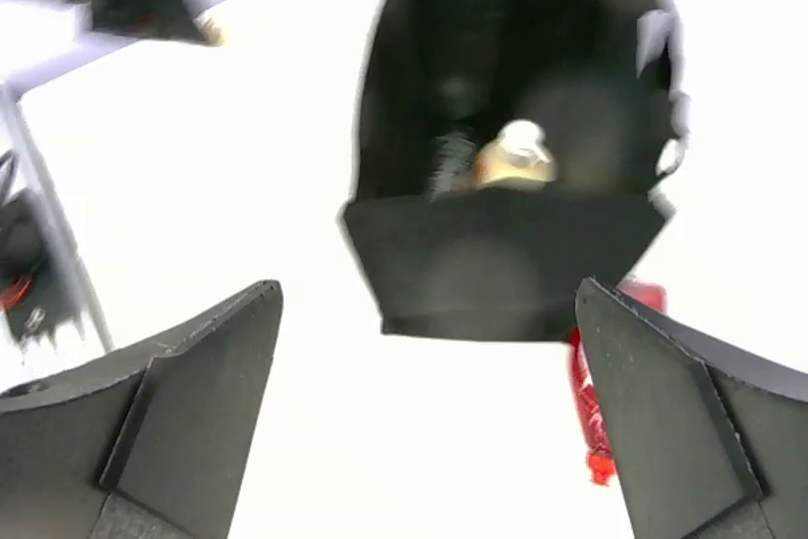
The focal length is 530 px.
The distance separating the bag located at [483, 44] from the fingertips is 0.395 metres.
